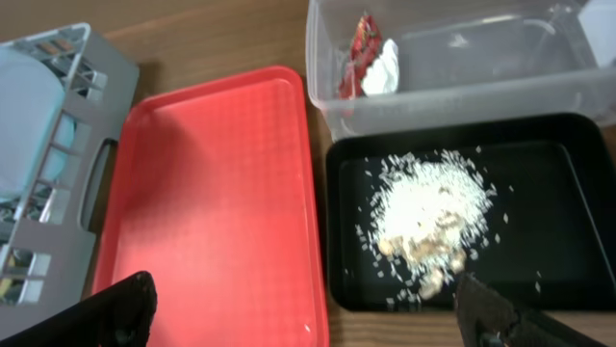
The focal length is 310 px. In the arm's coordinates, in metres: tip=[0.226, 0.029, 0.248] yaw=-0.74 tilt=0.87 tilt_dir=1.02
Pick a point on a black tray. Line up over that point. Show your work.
Black tray: at (544, 157)
Spot straight below the gripper: (359, 304)
Offset right in the picture ≈ 0.208 m
Offset up in the picture ≈ 0.146 m
Picture right, in the arm's axes = (cos(yaw), sin(yaw)) = (cos(-0.74), sin(-0.74)) = (0.738, -0.674)
Picture up, in the arm's axes = (-sin(yaw), cos(yaw)) = (0.674, 0.738)
Move = offset right · picture right + offset up · picture up = 0.208 · (0.738, -0.674) + 0.146 · (0.674, 0.738) = (0.252, -0.032) m
Target = tip + move = (0.226, 0.029) + (0.252, -0.032) = (0.478, -0.003) m
Length of the move = √(0.252² + (-0.032)²) = 0.254 m
Lined up before moving (within 0.02 m)? 0.254 ≥ 0.02, so no
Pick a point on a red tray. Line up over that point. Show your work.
Red tray: at (210, 223)
Spot straight below the gripper: (359, 304)
Offset right in the picture ≈ -0.187 m
Offset up in the picture ≈ 0.098 m
Picture right, in the arm's axes = (cos(yaw), sin(yaw)) = (cos(-0.74), sin(-0.74)) = (0.738, -0.674)
Picture up, in the arm's axes = (-sin(yaw), cos(yaw)) = (0.674, 0.738)
Move = offset right · picture right + offset up · picture up = -0.187 · (0.738, -0.674) + 0.098 · (0.674, 0.738) = (-0.072, 0.198) m
Target = tip + move = (0.226, 0.029) + (-0.072, 0.198) = (0.154, 0.227) m
Length of the move = √((-0.072)² + 0.198²) = 0.211 m
Lined up before moving (within 0.02 m)? 0.211 ≥ 0.02, so no
